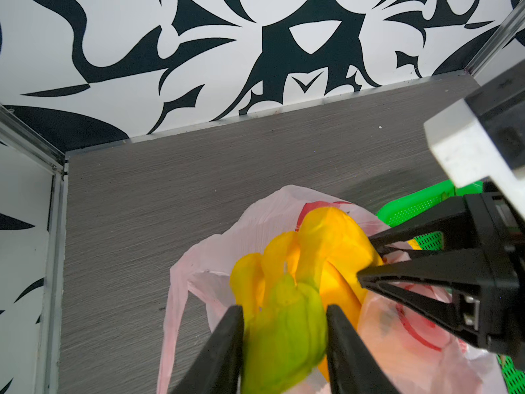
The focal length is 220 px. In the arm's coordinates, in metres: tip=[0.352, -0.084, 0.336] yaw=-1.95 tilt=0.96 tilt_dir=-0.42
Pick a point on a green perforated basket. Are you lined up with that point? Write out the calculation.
Green perforated basket: pixel (399, 210)
Going straight down, the gripper lands at: (280, 320)
Offset right in the picture ~ 0.220 m
Offset up in the picture ~ 0.155 m
Picture right, in the arm's axes = (cos(yaw), sin(yaw)) = (cos(-1.95), sin(-1.95)) = (-0.370, -0.929)
Picture up, in the arm's axes = (-sin(yaw), cos(yaw)) = (0.929, -0.370)
Move = offset right * picture right + offset up * picture up = 0.220 * (-0.370, -0.929) + 0.155 * (0.929, -0.370) = (0.063, -0.262) m
New position = tip + move = (0.352, -0.084) + (0.063, -0.262) = (0.415, -0.346) m
Distance to move = sqrt(0.063**2 + (-0.262)**2) = 0.269 m
Lined up (within 0.02 m)? 0.269 >= 0.02, so no
